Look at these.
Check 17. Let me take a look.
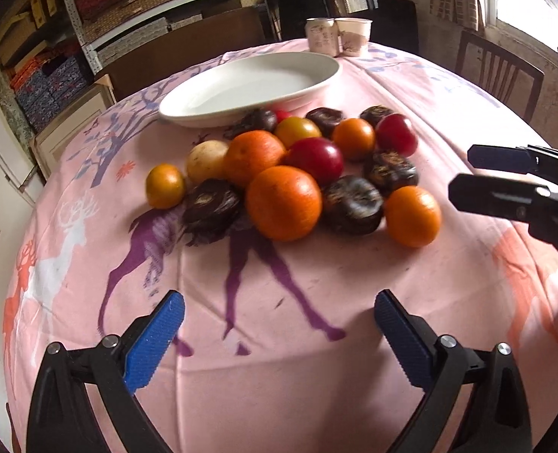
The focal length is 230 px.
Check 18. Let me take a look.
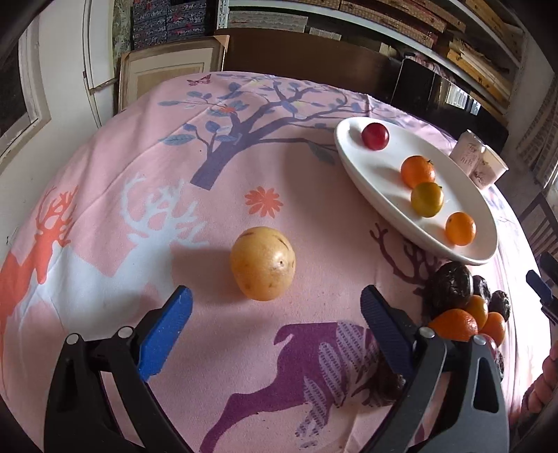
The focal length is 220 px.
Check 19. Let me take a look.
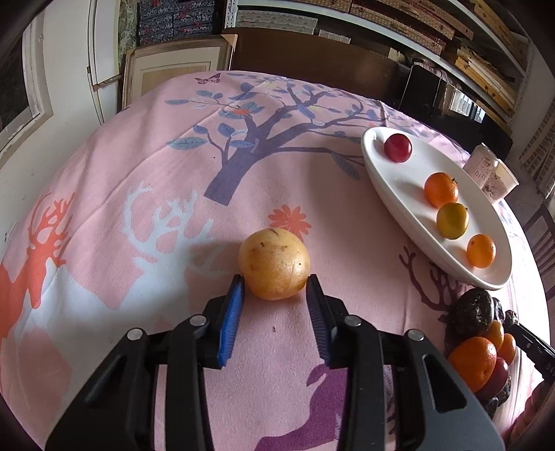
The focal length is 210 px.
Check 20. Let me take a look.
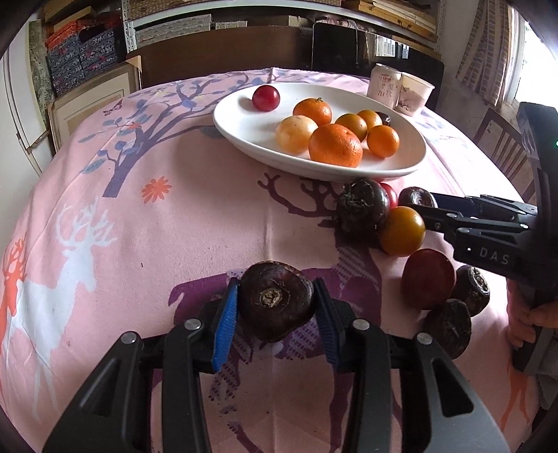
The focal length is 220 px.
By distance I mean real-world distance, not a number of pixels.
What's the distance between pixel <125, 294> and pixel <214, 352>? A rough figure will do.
Just about 10 cm.

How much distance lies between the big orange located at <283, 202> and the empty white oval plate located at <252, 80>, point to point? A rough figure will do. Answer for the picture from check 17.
Best guess: 31 cm.

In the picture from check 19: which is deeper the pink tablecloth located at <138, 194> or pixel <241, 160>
Pixel <241, 160> is deeper.

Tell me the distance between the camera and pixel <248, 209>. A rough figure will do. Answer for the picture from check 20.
Maybe 17 cm.

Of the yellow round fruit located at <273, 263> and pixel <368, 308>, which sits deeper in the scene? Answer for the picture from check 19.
That would be pixel <368, 308>.

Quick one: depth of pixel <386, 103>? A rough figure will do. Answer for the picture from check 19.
The depth is 84 cm.

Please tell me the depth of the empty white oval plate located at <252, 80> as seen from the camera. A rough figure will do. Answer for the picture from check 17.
Roughly 32 cm.

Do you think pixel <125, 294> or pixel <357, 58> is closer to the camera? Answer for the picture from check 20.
That's pixel <125, 294>.

